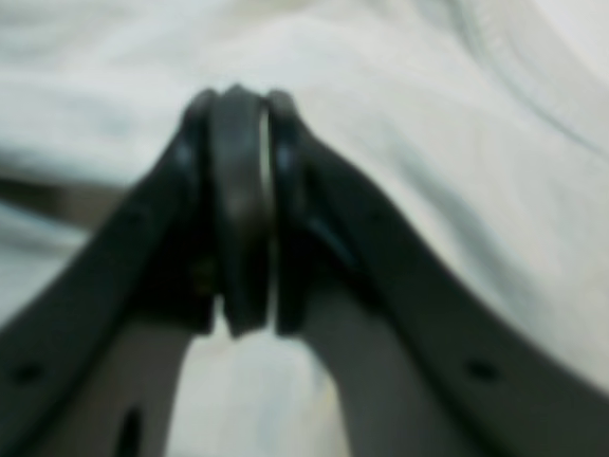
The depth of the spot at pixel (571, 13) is 21.5 cm.
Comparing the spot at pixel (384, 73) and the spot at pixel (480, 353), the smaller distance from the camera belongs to the spot at pixel (480, 353).
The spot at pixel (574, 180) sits 20.6 cm from the camera.
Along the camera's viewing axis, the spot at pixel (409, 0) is 20.5 cm out.
